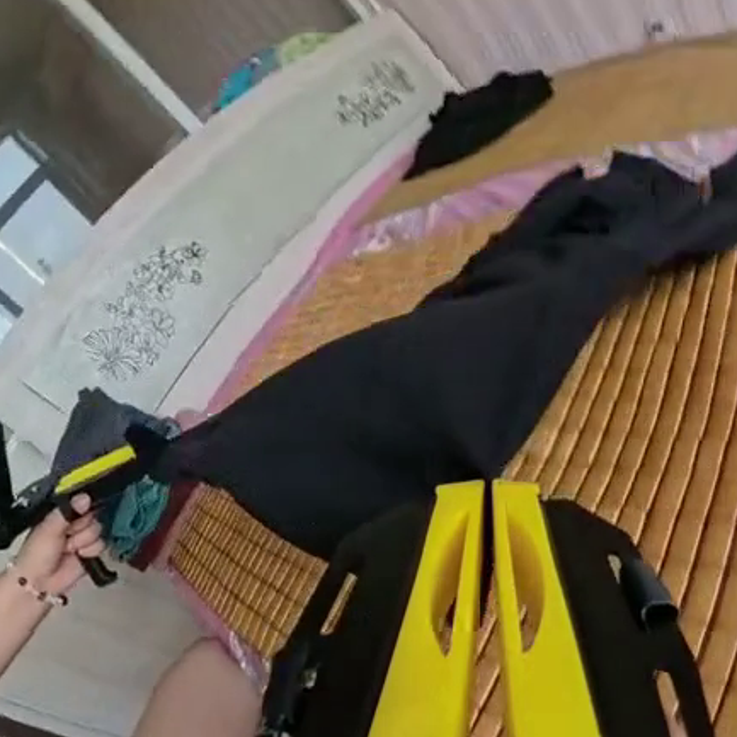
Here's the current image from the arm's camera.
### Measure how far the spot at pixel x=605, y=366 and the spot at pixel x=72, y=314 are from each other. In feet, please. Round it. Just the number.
4

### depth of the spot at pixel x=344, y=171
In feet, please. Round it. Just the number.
5

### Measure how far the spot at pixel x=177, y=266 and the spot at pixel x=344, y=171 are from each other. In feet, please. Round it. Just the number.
2

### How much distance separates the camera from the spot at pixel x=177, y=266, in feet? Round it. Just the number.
4

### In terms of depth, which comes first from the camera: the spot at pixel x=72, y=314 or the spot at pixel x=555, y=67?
spot at pixel x=72, y=314

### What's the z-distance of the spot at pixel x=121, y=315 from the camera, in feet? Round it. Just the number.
4

